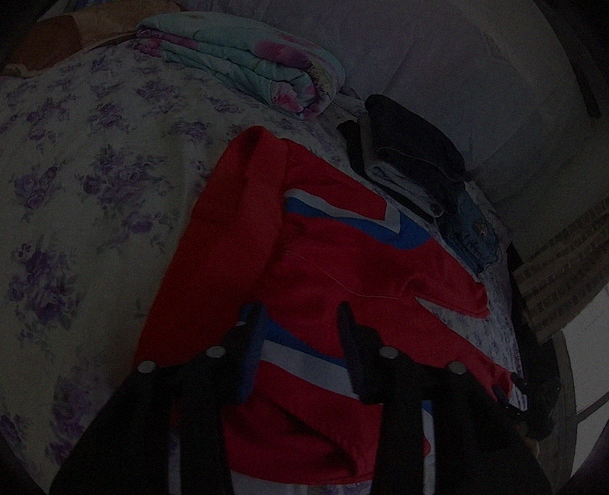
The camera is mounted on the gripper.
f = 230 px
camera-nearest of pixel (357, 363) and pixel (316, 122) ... pixel (357, 363)
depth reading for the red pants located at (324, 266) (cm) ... 16.7
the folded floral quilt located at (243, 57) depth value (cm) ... 28.9
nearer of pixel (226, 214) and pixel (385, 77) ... pixel (226, 214)
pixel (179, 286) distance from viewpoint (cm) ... 10.8
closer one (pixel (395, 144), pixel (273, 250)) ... pixel (273, 250)
